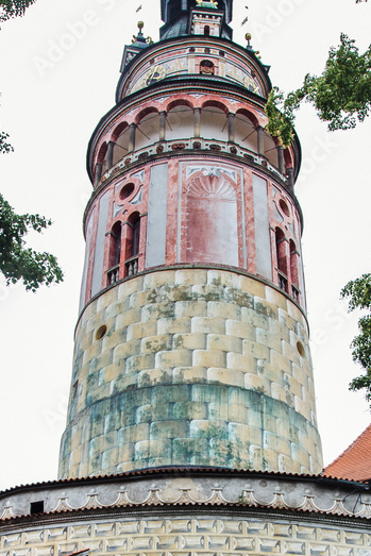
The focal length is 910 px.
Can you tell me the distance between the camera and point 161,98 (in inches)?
952

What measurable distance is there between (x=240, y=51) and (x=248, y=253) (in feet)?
25.8

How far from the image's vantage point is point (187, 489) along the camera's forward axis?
50.4 feet

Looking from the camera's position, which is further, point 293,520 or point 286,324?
point 286,324

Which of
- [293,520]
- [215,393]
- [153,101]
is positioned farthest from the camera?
[153,101]

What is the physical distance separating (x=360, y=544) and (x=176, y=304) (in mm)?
7243

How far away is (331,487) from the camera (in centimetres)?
1567

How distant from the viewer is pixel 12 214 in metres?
12.9

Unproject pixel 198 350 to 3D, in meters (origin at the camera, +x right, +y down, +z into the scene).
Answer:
(0.28, 1.57, 19.63)

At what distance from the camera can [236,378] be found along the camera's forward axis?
19.4m

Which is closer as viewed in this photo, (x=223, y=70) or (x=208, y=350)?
(x=208, y=350)

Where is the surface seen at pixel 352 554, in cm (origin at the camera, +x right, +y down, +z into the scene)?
(283, 466, 1494)

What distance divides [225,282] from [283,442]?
3.95m

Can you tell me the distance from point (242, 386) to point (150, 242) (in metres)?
4.31

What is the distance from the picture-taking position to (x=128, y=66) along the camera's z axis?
91.6 feet

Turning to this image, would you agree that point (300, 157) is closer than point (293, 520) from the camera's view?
No

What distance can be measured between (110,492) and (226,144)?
420 inches

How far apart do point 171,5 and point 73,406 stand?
17554mm

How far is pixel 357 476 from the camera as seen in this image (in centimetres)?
1841

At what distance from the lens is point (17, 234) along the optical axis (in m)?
13.0

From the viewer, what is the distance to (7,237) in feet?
42.7

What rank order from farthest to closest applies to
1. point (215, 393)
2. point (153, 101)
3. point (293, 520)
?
1. point (153, 101)
2. point (215, 393)
3. point (293, 520)

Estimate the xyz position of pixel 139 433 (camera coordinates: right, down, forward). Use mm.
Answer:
(-950, 3215, 18626)
